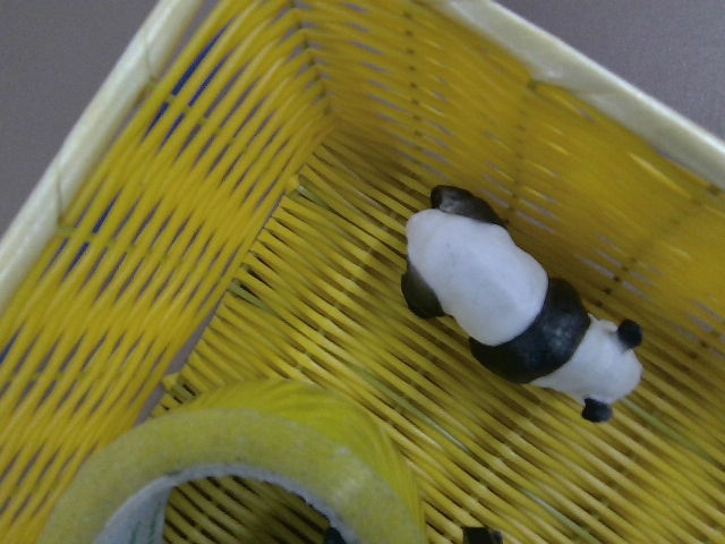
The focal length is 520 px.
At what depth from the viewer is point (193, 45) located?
0.461 feet

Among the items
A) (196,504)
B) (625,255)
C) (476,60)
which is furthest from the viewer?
(196,504)

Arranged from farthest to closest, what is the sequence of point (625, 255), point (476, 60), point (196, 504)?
point (196, 504) > point (625, 255) > point (476, 60)

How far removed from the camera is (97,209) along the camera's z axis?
143mm

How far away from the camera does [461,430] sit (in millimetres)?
185

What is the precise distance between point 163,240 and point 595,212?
13.2 cm

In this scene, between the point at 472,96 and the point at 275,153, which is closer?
the point at 472,96

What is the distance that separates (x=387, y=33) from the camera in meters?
0.146

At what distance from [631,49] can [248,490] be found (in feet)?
0.701

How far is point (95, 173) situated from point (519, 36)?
0.373ft

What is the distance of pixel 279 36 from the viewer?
0.513 feet

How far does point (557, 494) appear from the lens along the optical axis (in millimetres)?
180

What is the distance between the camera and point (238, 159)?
17.0 cm

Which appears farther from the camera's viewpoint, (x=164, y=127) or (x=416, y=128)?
(x=416, y=128)

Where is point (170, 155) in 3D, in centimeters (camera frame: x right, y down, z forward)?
(-5.6, -3.3, 15.2)

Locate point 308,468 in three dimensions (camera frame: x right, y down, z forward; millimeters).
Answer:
(-14, 52, 136)

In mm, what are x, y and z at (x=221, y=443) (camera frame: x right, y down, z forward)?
(-37, 46, 138)

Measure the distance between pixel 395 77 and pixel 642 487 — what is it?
0.521 feet

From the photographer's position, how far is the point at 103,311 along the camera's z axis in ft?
0.527

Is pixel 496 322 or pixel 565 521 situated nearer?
pixel 496 322

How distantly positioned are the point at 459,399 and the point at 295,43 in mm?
131

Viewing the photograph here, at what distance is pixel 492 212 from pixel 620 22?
9.6 centimetres

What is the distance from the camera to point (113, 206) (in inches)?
5.77
